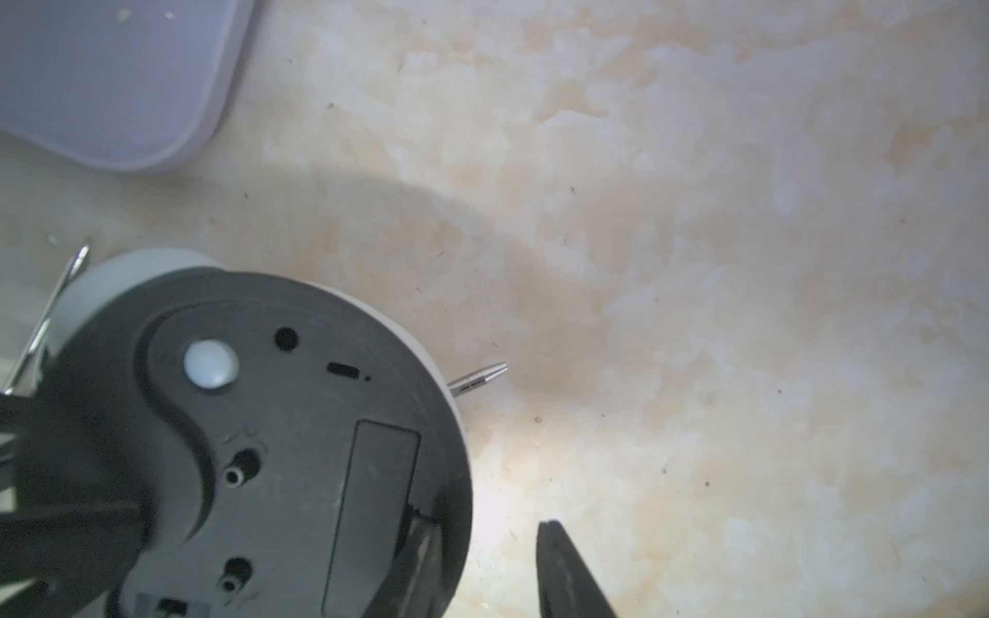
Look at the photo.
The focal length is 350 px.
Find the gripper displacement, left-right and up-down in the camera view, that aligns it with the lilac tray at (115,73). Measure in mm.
135 mm to the left; 109 mm up.

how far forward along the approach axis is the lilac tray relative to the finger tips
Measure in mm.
Approx. 85 mm.

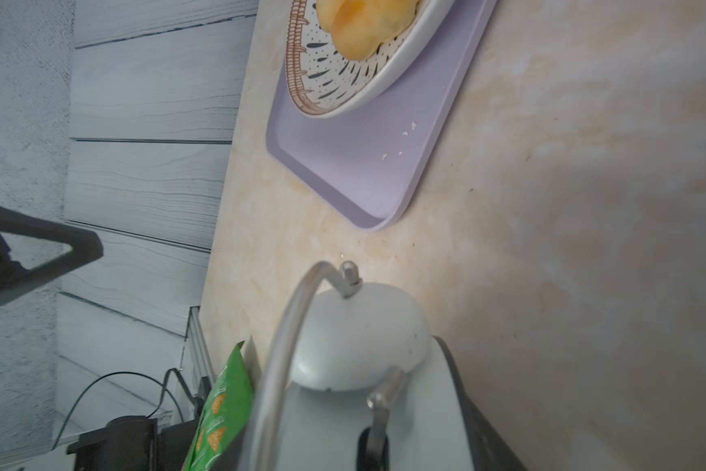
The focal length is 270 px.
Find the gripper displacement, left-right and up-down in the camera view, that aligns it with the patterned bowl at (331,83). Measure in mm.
30 mm to the left; 96 mm up.

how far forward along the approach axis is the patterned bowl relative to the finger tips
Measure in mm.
Approx. 182 mm.

